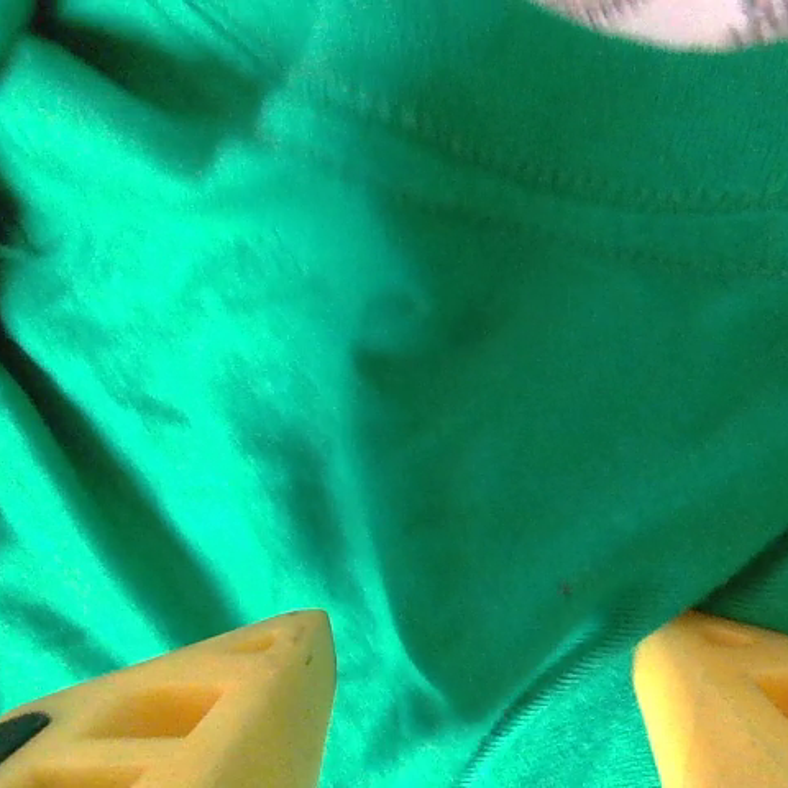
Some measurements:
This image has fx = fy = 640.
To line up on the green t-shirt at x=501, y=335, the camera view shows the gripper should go up.
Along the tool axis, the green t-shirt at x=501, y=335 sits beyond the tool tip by 0.8 inches.
